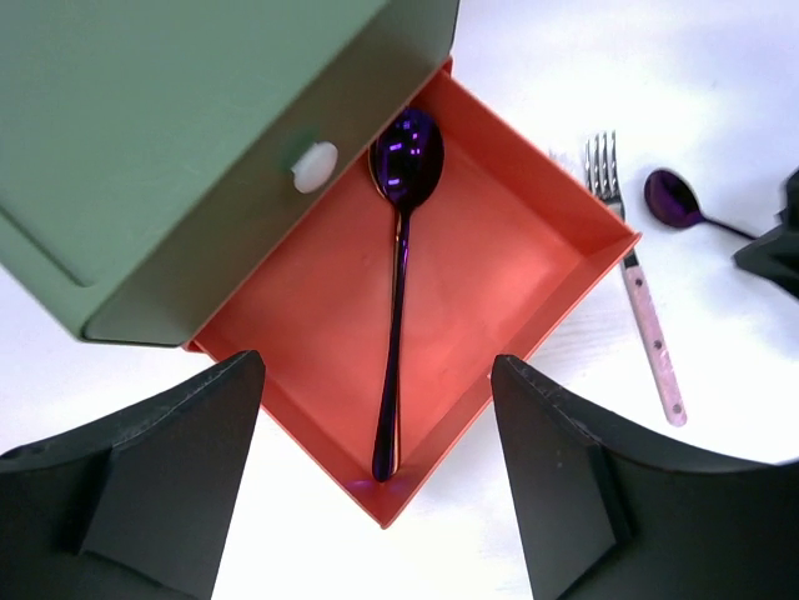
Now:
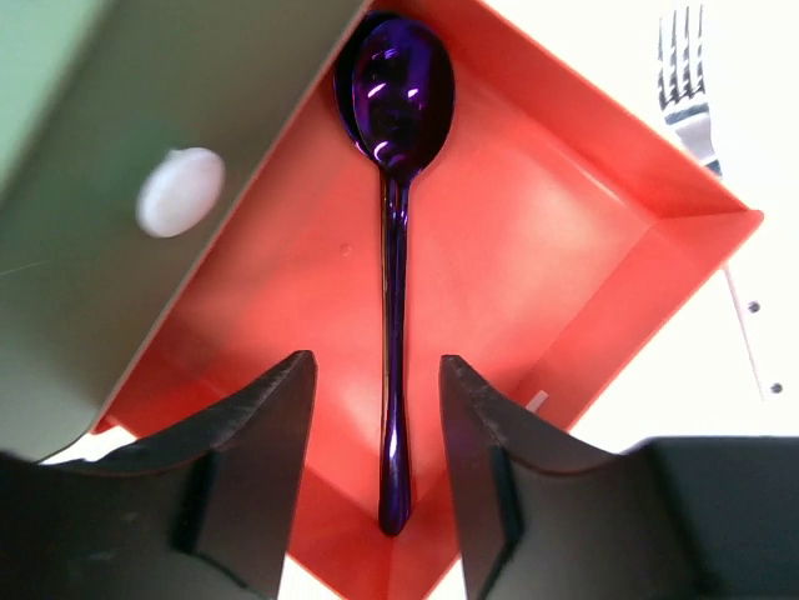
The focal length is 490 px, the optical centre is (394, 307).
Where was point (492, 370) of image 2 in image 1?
[466, 359]
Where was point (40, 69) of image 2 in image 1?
[298, 82]
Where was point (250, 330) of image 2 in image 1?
[285, 315]
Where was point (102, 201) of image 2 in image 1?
[283, 159]
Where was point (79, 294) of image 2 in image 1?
[247, 215]
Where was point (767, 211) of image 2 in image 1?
[660, 273]
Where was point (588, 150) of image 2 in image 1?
[537, 205]
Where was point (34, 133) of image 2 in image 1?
[287, 109]
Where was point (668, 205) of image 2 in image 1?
[589, 242]
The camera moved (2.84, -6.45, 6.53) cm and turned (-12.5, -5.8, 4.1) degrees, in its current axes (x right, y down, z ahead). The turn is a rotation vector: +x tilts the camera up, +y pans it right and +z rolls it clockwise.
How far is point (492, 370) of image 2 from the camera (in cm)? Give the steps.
In image 1: (466, 359)
Lens distortion: small
With the camera's turn undone = (466, 359) rotated by (12.5, 5.8, -4.1) degrees = (518, 244)
Shift in y = 244 - 370 = -126 px
Pixels from centre = 244 - 307 = -63 px
Depth = (focal length * move down - pixels from centre * move ahead) / shift = (490 * (-6.45) - (-63) * 6.53) / (-126) = (-3160.5 - (-411.39)) / (-126) = -2749.11 / (-126) = 21.8 cm
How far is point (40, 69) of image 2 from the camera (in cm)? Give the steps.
In image 1: (298, 82)
Lens distortion: small
With the camera's turn undone = (298, 82) rotated by (12.5, 5.8, -4.1) degrees = (318, -52)
Shift in x = 318 - 40 = 278 px
Pixels from centre = 318 - 394 = -76 px
Depth = (focal length * move right - pixels from centre * move ahead) / shift = (490 * 2.84 - (-76) * 6.53) / 278 = (1391.6 - (-496.28)) / 278 = 1887.88 / 278 = 6.8 cm
